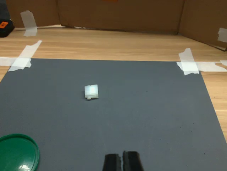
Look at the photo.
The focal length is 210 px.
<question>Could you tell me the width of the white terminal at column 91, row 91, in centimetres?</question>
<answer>Probably around 2.4cm.</answer>
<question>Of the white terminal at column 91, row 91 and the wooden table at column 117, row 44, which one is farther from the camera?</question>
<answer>The wooden table is more distant.</answer>
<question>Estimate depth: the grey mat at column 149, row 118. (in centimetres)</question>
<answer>Its depth is about 36.1cm.</answer>
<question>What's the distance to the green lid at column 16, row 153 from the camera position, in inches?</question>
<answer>Depth: 12.3in.</answer>
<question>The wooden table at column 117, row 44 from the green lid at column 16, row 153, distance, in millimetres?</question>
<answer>Approximately 331mm.</answer>
